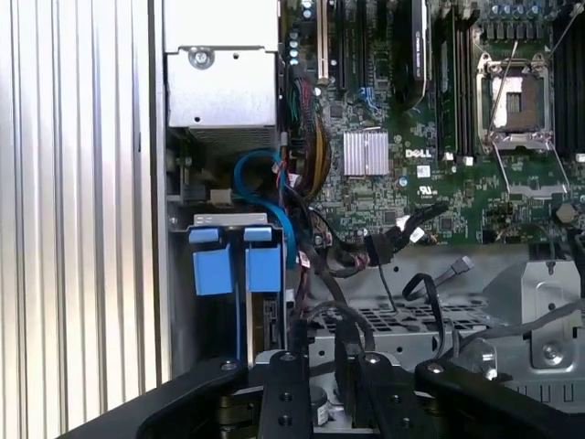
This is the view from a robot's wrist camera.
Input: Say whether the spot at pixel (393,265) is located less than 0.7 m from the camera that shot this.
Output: yes
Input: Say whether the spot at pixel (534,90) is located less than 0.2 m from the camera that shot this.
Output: no
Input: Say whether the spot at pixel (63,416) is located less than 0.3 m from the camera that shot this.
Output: no
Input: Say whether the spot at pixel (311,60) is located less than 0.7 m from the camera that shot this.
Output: yes
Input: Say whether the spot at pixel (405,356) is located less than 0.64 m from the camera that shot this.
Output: yes
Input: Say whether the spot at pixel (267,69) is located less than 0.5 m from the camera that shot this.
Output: yes
